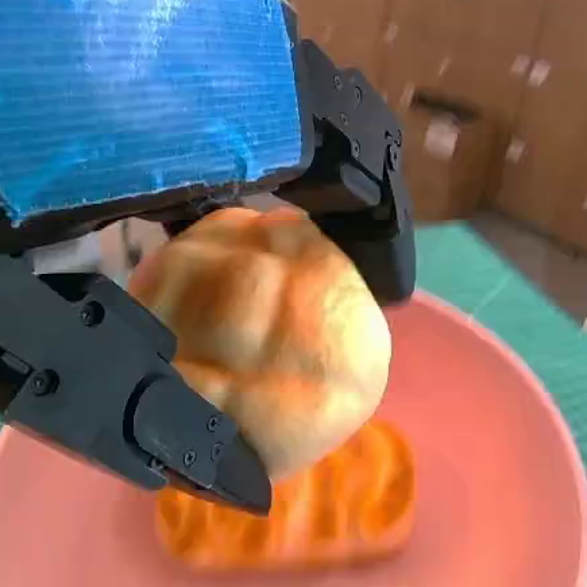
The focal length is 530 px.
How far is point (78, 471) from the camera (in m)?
0.199
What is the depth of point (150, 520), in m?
0.210
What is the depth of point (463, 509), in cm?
21.0
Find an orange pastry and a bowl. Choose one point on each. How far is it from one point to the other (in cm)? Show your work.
Orange pastry: at (328, 513), depth ~ 20.3 cm
Bowl: at (504, 481), depth ~ 19.7 cm
Gap in the image plane ~ 6.7 cm
Depth gap = 20.3 - 19.7 = 0.6 cm
Total distance = sqrt(gap in the image plane**2 + depth gap**2) = sqrt(6.7**2 + 0.6**2) = 6.7 cm
